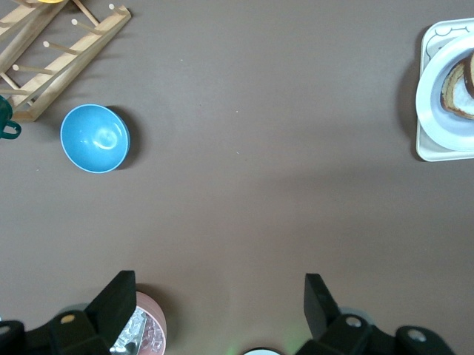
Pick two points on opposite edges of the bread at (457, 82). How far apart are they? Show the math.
Real span: about 9.7 cm
Opposite edges: (457, 63), (457, 115)
Span in the image = 115 - 63 = 52 px
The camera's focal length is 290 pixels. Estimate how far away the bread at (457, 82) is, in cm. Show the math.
Depth = focal length * real span / span in the image = 290 * 9.7 / 52 = 54.1 cm
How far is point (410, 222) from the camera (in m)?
0.636
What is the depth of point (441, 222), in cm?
63.4
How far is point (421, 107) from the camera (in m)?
0.562
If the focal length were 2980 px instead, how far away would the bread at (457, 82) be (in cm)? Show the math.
Depth = focal length * real span / span in the image = 2980 * 9.7 / 52 = 555.9 cm
